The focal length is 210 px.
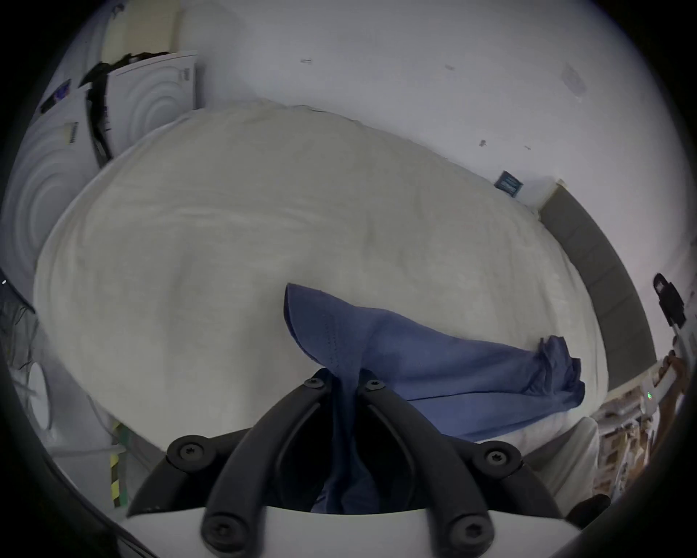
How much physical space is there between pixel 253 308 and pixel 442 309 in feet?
0.843

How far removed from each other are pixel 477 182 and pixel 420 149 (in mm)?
310

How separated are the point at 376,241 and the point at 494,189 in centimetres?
100.7

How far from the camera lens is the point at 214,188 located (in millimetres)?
295

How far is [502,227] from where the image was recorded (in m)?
0.545

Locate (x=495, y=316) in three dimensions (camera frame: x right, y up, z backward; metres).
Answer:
(0.268, -0.067, -0.314)

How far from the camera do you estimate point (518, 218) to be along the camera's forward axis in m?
0.689

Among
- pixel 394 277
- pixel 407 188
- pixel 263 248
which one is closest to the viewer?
pixel 263 248

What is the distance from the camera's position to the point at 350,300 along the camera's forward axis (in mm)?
252

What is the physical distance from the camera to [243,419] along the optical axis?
0.152 meters

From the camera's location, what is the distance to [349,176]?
1.361 feet

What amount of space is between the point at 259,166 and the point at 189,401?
416 mm

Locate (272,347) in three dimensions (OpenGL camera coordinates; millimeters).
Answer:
(-79, -70, -199)

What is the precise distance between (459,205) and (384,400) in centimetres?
59.2

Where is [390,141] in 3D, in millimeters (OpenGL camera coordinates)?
(168, 562, -705)

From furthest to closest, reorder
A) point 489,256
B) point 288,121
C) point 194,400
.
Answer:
point 288,121 → point 489,256 → point 194,400

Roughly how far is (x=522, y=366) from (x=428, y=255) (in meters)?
0.237

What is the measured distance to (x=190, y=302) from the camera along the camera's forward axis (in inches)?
7.63

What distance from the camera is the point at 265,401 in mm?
168

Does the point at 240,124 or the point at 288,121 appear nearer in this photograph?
the point at 240,124

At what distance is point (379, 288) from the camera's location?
0.274 meters

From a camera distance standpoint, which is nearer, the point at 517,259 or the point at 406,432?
the point at 406,432

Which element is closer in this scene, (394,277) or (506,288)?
(394,277)
